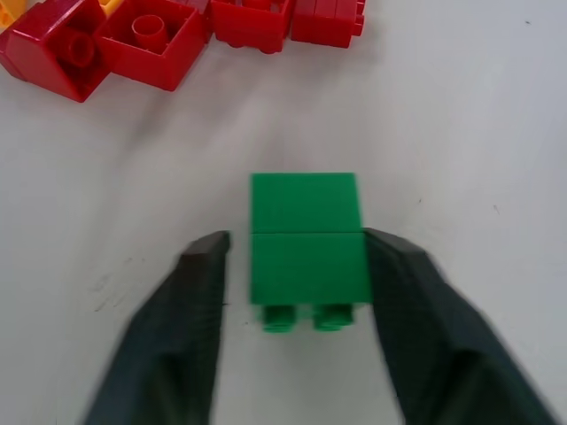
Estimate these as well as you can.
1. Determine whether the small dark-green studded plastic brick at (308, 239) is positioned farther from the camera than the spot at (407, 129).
No.
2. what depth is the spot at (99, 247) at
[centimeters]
I'd estimate 12.3 centimeters.
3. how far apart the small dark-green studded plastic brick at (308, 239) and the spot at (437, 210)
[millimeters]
Best guess: 62 millimeters.
